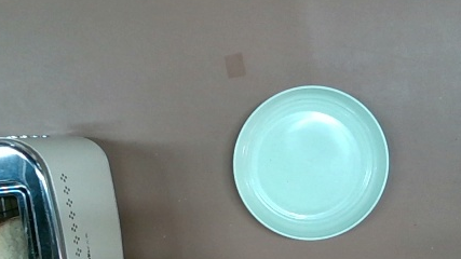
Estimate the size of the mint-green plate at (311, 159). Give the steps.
Actual span ≈ 19.9 cm
Opposite edges: (233, 163), (388, 163)
Apparent span = 388 - 233 = 155 px
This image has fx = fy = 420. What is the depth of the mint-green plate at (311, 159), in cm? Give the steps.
Distance = focal length × actual span / apparent span = 420 × 19.9 / 155 = 53.9 cm
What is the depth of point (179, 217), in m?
0.58
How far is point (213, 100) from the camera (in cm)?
55.5
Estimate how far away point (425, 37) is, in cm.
53.4
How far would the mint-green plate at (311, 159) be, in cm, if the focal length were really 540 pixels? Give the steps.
Distance = focal length × actual span / apparent span = 540 × 19.9 / 155 = 69.3 cm
